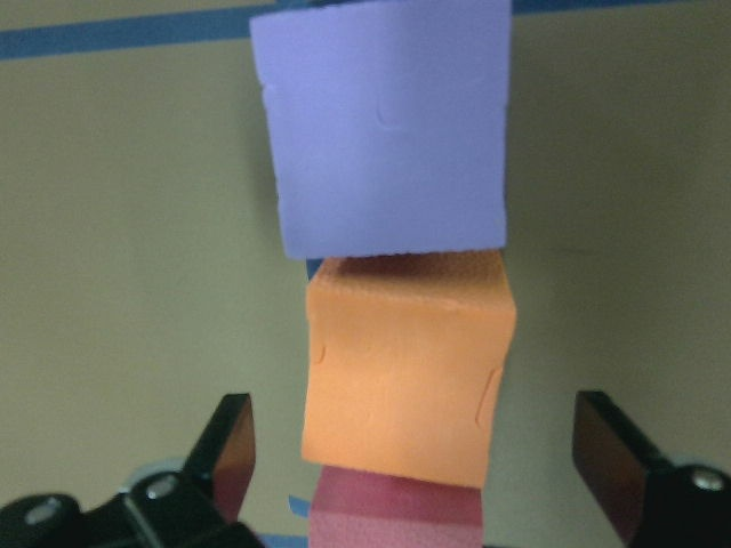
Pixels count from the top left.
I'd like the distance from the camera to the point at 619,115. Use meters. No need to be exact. 0.17
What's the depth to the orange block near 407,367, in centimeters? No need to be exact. 16
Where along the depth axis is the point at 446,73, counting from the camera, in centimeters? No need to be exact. 12
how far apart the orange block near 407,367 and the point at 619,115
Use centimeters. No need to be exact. 11
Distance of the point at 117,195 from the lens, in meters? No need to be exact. 0.21
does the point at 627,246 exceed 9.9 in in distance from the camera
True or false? false
